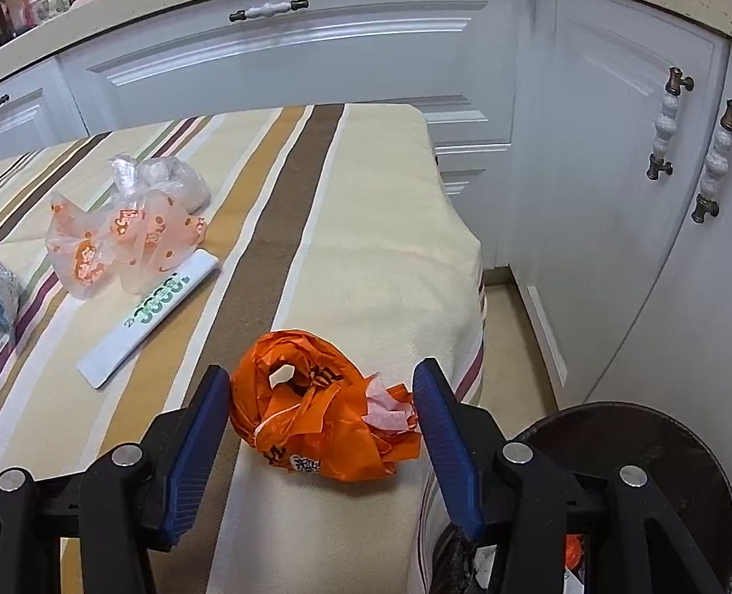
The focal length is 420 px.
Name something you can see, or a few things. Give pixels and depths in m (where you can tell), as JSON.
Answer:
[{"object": "dark round bin", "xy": [647, 466]}, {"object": "crumpled orange plastic bag", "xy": [315, 419], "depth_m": 0.106}]

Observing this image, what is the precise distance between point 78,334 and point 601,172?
575 mm

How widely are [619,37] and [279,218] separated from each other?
43.8 cm

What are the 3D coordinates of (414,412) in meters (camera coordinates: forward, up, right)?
(0.118, -0.034, 0.015)

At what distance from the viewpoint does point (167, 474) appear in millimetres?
71

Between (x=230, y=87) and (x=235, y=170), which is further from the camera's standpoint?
(x=230, y=87)

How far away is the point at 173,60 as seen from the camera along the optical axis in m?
0.530

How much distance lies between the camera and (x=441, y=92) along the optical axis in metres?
0.618

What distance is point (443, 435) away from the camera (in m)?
0.092

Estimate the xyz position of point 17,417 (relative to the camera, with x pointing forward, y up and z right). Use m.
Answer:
(0.143, -0.063, -0.167)

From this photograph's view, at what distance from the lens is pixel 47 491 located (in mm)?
61

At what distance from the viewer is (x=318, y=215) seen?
23.4 centimetres

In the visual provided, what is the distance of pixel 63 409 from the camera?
0.487 ft

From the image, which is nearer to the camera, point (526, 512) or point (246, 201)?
point (526, 512)

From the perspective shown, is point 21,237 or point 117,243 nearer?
point 117,243

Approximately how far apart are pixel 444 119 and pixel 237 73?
0.353m

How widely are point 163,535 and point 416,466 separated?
91 millimetres

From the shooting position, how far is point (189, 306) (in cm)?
19.1
